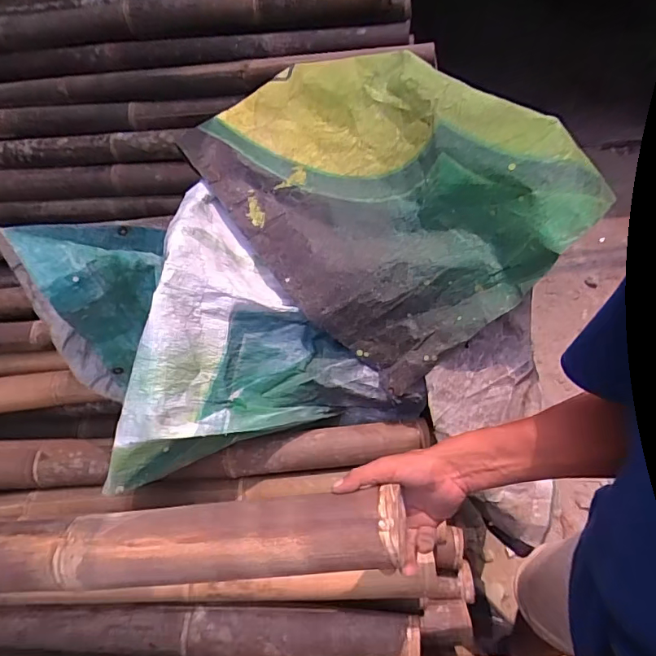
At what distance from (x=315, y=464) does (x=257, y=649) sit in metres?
0.304

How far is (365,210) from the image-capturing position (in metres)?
0.922

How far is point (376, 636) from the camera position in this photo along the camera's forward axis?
27.79 inches

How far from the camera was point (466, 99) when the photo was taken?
2.654ft

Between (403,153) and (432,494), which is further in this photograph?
(403,153)

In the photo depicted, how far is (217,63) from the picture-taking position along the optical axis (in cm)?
126.4

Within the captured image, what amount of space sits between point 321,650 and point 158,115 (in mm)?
1293

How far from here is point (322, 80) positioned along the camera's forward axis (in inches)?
41.17

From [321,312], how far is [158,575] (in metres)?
0.505

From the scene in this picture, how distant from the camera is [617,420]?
461mm

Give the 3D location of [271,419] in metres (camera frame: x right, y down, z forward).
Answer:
(-0.103, 0.167, 0.875)

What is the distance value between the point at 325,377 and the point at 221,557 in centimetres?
45.6

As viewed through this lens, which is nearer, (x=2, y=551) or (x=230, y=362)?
(x=2, y=551)

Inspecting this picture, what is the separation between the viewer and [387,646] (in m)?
0.694

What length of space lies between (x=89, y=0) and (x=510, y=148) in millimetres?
1425

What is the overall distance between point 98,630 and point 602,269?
6.731 ft

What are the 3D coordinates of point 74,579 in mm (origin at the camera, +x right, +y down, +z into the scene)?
(-279, 277, 527)

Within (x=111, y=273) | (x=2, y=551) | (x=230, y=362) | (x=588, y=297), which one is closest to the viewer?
(x=2, y=551)

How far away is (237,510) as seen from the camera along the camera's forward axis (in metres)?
0.522

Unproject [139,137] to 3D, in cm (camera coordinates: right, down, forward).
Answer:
(-51.1, -51.6, 129.8)

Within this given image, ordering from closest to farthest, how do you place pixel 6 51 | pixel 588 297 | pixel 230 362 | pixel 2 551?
pixel 2 551, pixel 230 362, pixel 6 51, pixel 588 297

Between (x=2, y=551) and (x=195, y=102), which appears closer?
(x=2, y=551)

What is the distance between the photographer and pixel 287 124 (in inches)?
41.50
